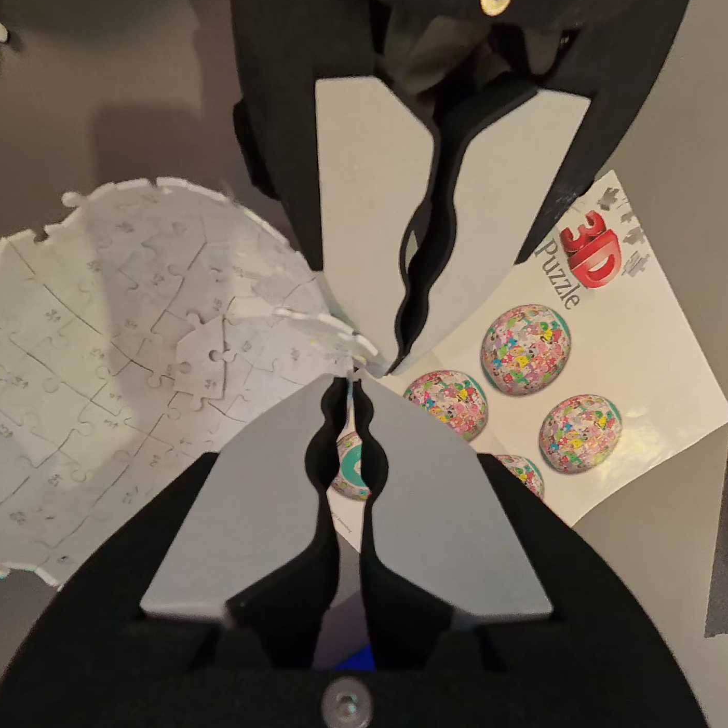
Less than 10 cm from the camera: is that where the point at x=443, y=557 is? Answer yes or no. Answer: Yes
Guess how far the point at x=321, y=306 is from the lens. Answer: Approximately 15.2 cm.
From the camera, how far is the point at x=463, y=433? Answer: It's 22.1 cm away.
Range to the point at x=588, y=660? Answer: 5.4 cm or so.
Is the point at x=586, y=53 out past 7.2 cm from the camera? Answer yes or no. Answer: Yes
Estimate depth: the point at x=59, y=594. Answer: I'd estimate 5.9 cm.
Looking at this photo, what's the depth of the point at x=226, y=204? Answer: 13.6 cm or so.
